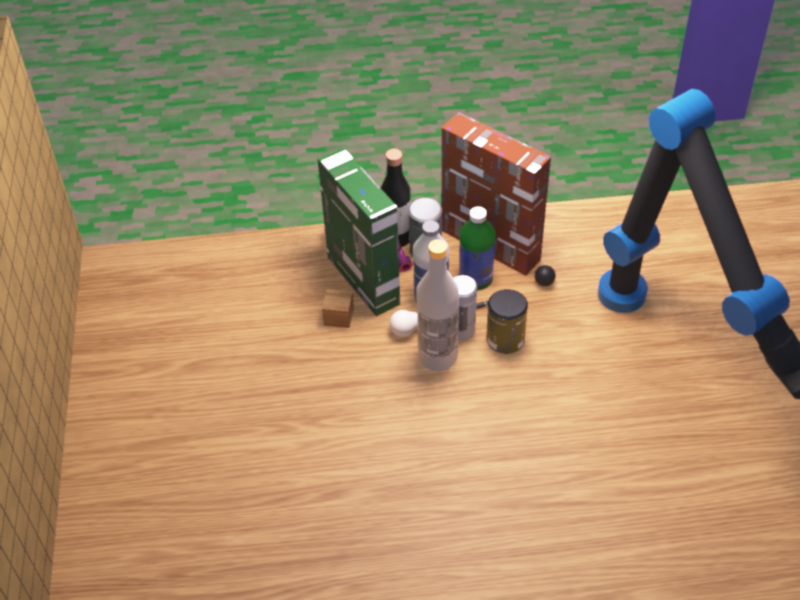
Measured from the camera, the farther of the bottle located at 437,312 and the spot at pixel 566,30 is the spot at pixel 566,30.
The cube located at 338,308 appears at a camera distance of 226 cm.
Relative to the camera, the can located at 506,321 sits at a depth of 216 cm.
The spot at pixel 61,279 sits 223 cm from the camera.
